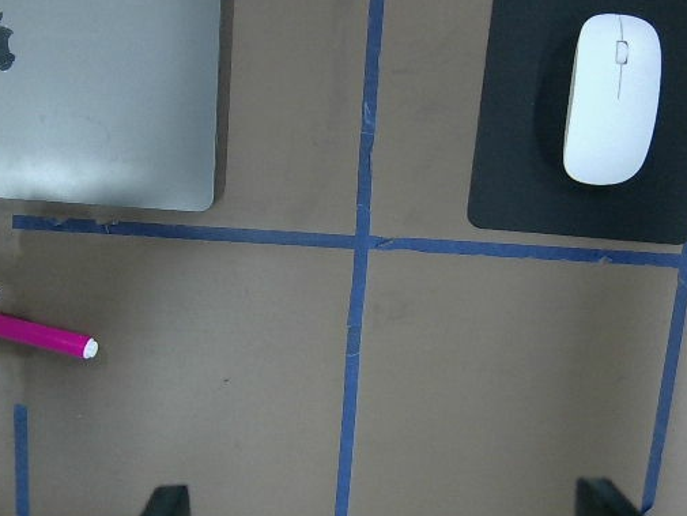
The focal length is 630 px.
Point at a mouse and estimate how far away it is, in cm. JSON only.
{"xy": [618, 57], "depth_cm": 41.5}
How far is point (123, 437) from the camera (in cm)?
48.1
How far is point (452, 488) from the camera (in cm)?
48.9
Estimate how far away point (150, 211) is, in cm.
45.2
